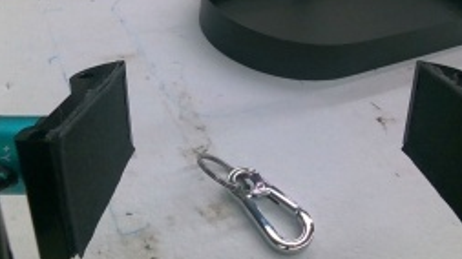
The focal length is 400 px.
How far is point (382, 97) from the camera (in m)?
0.271
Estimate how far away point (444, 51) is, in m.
0.331
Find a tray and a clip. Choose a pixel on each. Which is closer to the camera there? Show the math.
Tray: pixel (315, 15), depth ~ 35.8 cm
Clip: pixel (243, 183), depth ~ 19.8 cm
Compare the depths: 19.8 < 35.8
Answer: clip
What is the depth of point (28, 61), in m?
0.261
